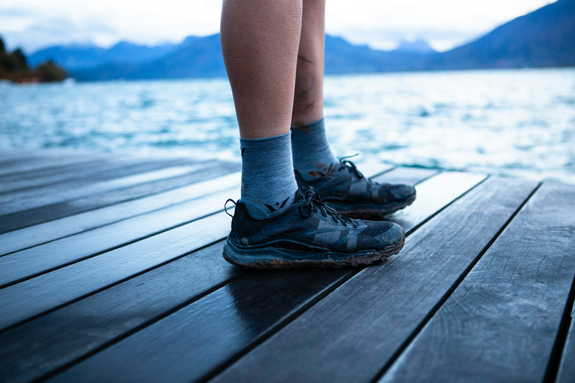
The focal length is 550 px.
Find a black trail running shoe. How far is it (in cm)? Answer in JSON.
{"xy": [308, 237], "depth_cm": 87.2}
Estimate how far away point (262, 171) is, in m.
0.859
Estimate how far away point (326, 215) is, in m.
0.900
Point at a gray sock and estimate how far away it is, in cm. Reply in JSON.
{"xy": [267, 176], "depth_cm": 86.1}
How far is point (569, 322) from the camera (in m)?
0.706
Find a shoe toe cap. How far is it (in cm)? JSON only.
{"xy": [386, 232], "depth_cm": 88.5}
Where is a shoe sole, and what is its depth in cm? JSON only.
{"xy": [302, 258], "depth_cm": 86.8}
